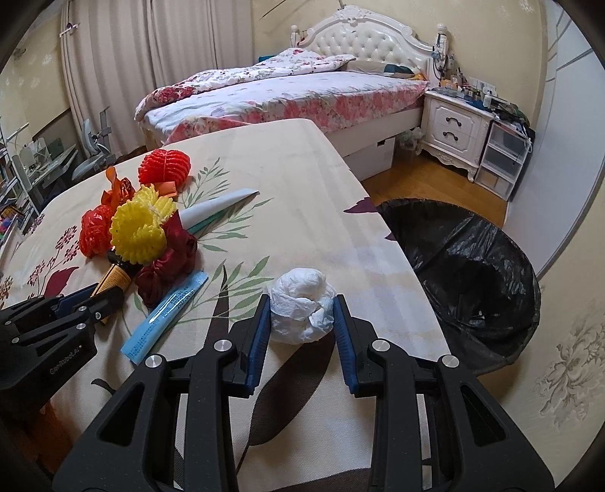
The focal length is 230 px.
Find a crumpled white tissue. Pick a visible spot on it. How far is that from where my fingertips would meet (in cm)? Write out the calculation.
Where the fingertips would meet: at (305, 308), depth ≈ 12.9 cm
Crumpled white tissue: at (300, 309), depth ≈ 10.8 cm
Ahead = object depth − fingertip depth = 10.8 − 12.9 = -2.1 cm
Right of the fingertips ≈ -0.3 cm
Down from the fingertips ≈ -0.6 cm
Straight-line distance = √(ahead² + right² + down²) = √((-2.1)² + (-0.3)² + (-0.6)²) = 2.2 cm
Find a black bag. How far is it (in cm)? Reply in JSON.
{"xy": [465, 272], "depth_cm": 29.5}
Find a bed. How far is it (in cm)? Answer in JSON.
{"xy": [287, 94], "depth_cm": 73.8}
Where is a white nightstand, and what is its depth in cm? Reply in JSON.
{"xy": [454, 125], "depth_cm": 125.3}
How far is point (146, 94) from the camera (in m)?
1.812
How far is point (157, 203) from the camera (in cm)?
17.7
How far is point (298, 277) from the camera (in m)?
0.115
